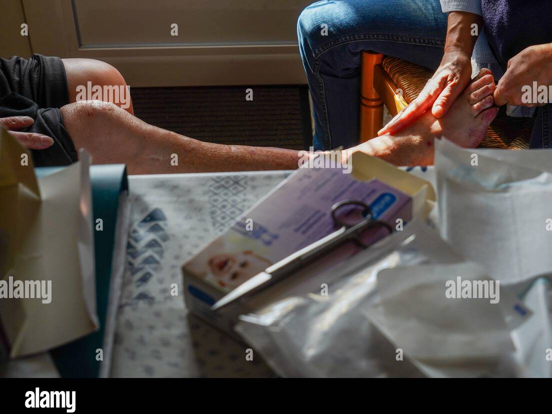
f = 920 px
- Let me check the distance from the spot at pixel <146, 290> to the cardboard box with baby photo at <298, 229>. Measure in metres. Number only.
= 0.101
- How far away does the metal scissors sit from the point where this was shot? Measure in metres. Number only.
= 0.546
- is the cardboard box with baby photo closer than 0.3 m to the camera
(Y/N)
= N.
- Distance of the metal scissors at <316, 248> relative to the spot at pixel <139, 220>? Measure in metres. Number only.
= 0.132
- What's the depth to the spot at pixel <487, 211>? Measure in metres. Number only.
= 0.576
- Where along the depth axis is the spot at pixel <11, 147>, counting from the camera? Measure in metres. Number only.
= 0.556
